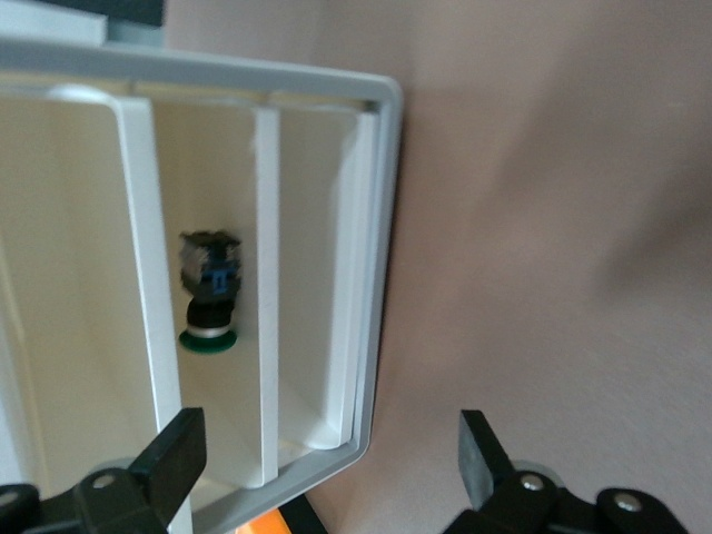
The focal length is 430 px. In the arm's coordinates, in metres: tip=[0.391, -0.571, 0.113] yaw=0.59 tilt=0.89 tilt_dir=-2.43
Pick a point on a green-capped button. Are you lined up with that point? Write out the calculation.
Green-capped button: at (209, 302)
Spot straight below the gripper: (508, 356)
Error right in the picture ≈ -0.149 m
Error up in the picture ≈ 0.022 m
Picture right, in the arm's axes = (cos(yaw), sin(yaw)) = (cos(0.59), sin(0.59)) = (0.831, 0.556)
Picture up, in the arm's axes = (-sin(yaw), cos(yaw)) = (-0.556, 0.831)
Move = error right × picture right + error up × picture up = -0.149 × (0.831, 0.556) + 0.022 × (-0.556, 0.831) = (-0.136, -0.065) m
Target = tip + move = (0.391, -0.571) + (-0.136, -0.065) = (0.255, -0.636) m
Length of the move = √((-0.136)² + (-0.065)²) = 0.151 m
Lined up (within 0.02 m)? 0.151 ≥ 0.02, so no
